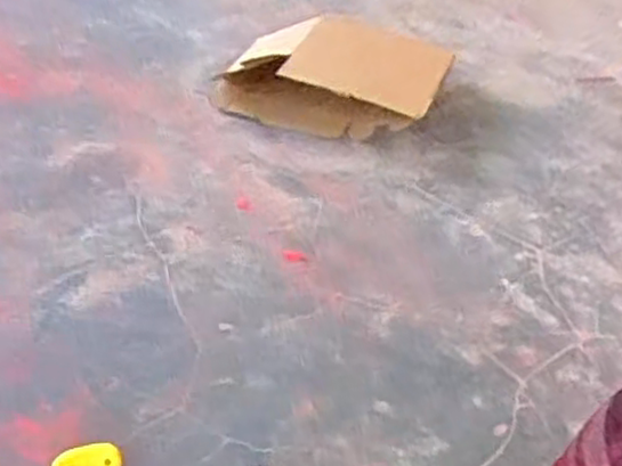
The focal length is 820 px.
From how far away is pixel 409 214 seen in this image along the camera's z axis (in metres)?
1.10

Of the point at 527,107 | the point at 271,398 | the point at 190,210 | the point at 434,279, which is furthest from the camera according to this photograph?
the point at 527,107

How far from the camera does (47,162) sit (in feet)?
3.76

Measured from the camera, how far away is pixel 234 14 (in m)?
1.68

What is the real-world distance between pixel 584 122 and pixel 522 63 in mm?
207

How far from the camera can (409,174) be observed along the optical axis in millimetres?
1182

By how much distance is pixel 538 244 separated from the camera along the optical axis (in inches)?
42.55

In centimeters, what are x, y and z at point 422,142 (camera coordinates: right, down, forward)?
(16.8, -13.6, 124.2)

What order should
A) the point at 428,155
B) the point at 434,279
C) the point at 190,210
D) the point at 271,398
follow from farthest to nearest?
the point at 428,155 > the point at 190,210 > the point at 434,279 > the point at 271,398

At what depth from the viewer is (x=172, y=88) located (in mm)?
1378

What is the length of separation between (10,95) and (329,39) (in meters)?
0.55

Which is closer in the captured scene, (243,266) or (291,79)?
(243,266)

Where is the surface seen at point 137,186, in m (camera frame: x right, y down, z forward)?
(-0.241, -0.065, 1.126)

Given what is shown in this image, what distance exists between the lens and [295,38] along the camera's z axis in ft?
4.49

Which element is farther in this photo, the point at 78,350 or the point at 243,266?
the point at 243,266

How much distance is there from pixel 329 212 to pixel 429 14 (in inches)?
32.12

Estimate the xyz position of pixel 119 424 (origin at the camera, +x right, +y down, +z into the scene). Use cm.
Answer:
(-18.8, 18.8, 79.0)

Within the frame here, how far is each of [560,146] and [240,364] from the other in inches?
27.46

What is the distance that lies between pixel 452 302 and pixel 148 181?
17.94 inches

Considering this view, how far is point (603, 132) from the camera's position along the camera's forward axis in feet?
4.45

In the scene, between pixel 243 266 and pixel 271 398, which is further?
pixel 243 266

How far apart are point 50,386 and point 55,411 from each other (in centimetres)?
3.1

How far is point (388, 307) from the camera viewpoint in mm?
944
